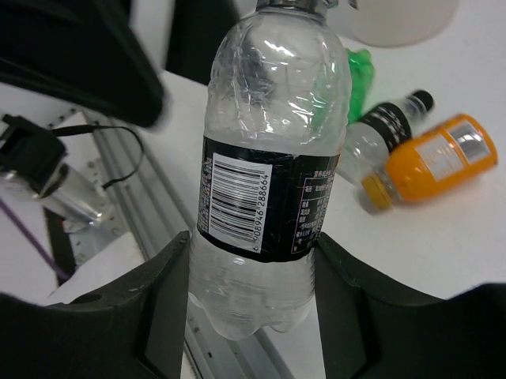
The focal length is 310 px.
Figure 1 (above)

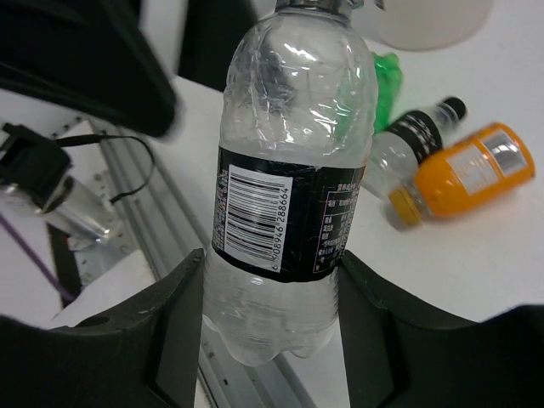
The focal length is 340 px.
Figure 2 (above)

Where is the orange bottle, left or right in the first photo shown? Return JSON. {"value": "right"}
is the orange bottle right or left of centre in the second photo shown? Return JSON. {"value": "right"}
